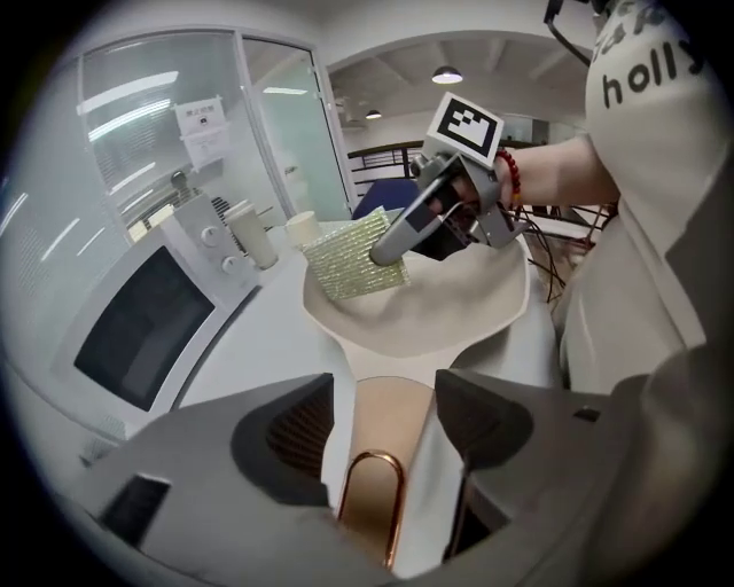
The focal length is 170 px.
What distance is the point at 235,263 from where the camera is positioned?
322mm

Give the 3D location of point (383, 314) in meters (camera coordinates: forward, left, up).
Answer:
(0.265, -0.011, -0.041)

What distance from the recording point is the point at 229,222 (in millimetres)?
355

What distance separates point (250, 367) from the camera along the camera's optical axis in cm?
23.5

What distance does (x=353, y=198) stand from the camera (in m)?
2.080

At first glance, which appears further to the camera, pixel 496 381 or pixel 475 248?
pixel 475 248

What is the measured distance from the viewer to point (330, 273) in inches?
8.19

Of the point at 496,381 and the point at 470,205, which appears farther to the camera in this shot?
the point at 470,205

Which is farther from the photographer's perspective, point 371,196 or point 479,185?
point 371,196

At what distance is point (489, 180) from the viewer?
0.120 metres

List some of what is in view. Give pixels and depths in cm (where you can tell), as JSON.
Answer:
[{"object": "scrubber", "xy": [354, 261], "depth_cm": 19.2}, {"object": "tan handle", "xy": [390, 413]}]

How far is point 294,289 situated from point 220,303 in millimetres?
172

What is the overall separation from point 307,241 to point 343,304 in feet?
0.953

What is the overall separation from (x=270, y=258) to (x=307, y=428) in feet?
1.677

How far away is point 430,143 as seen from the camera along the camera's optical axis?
13.1cm

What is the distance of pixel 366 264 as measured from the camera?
190 millimetres

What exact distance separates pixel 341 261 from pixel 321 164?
6.495 ft

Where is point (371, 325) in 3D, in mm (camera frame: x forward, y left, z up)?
(250, 8, -54)
